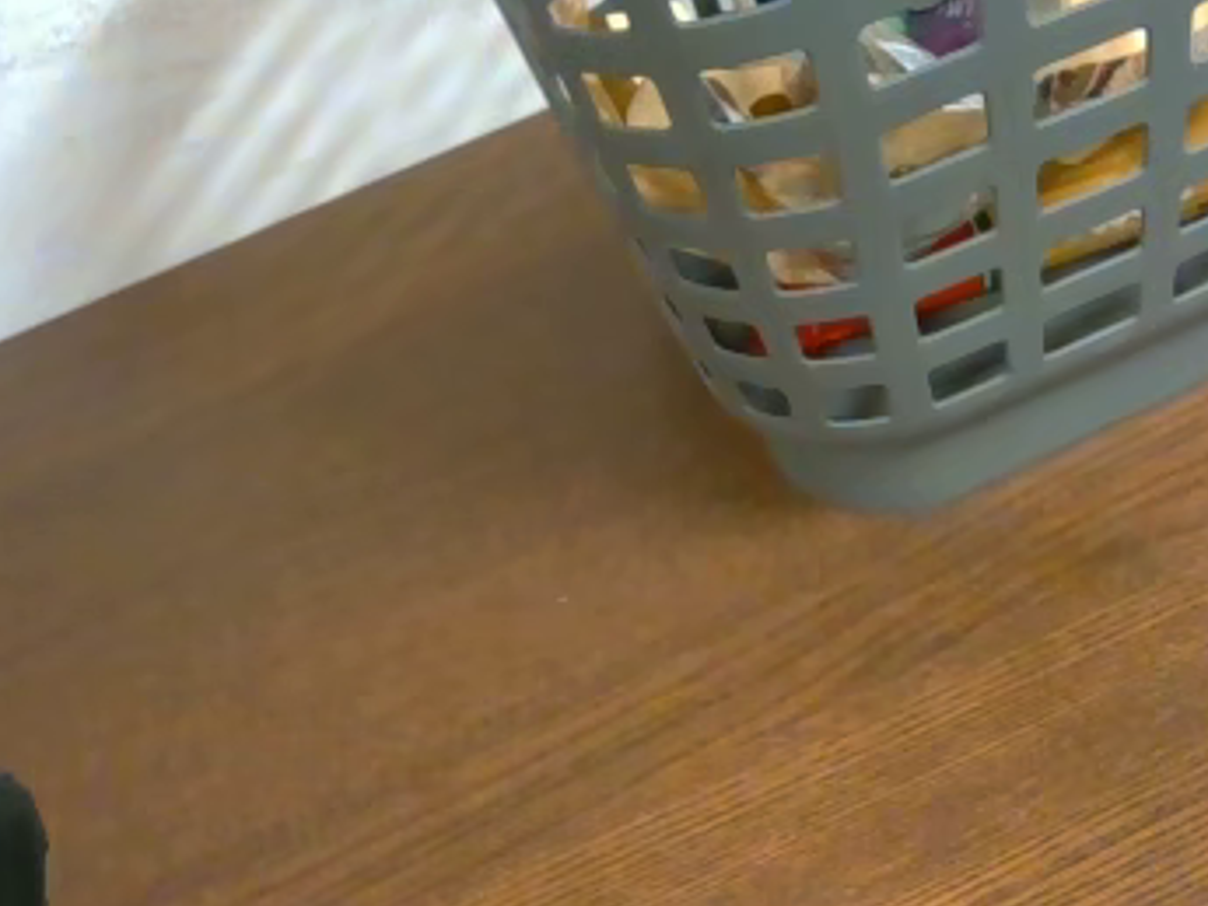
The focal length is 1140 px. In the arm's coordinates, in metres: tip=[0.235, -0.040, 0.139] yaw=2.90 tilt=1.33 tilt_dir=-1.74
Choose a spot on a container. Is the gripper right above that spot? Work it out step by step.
Container: at (992, 432)
Spot straight below the gripper: below the picture
Error right in the picture: about 0.044 m
Error up in the picture: about 0.186 m
Picture right, in the arm's axes = (cos(yaw), sin(yaw)) = (cos(2.90), sin(2.90)) = (-0.971, 0.239)
Picture up, in the arm's axes = (-sin(yaw), cos(yaw)) = (-0.239, -0.971)
Move = error right * picture right + error up * picture up = 0.044 * (-0.971, 0.239) + 0.186 * (-0.239, -0.971) = (-0.087, -0.170) m
Goal = tip + move = (0.235, -0.040) + (-0.087, -0.170) = (0.148, -0.210) m
Length of the move = sqrt((-0.087)^2 + (-0.170)^2) = 0.191 m
Lined up (within 0.02 m)? 0.191 >= 0.02, so no
